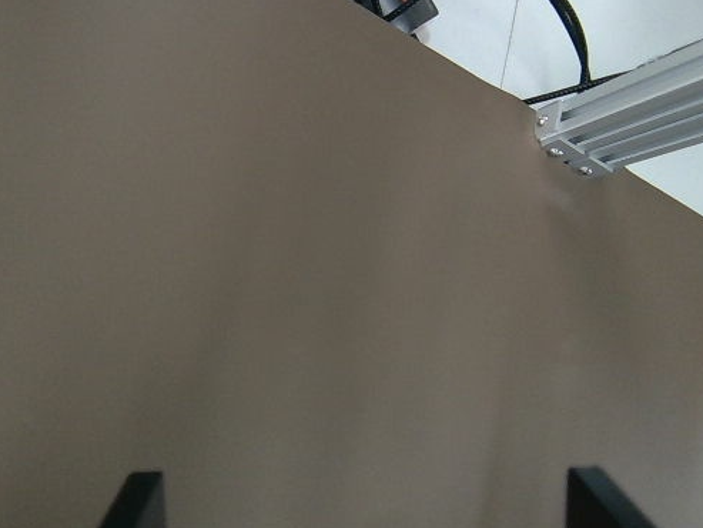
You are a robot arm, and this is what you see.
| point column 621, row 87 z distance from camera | 45.4 centimeters. |
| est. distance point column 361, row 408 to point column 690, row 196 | 53.9 centimeters. |
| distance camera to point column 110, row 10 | 34.8 centimeters. |
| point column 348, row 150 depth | 41.6 centimeters. |
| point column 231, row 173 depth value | 37.1 centimeters. |
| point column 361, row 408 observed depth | 38.8 centimeters. |
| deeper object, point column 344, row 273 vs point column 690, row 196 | Point column 690, row 196. |
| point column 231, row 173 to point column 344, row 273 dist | 9.0 centimeters. |
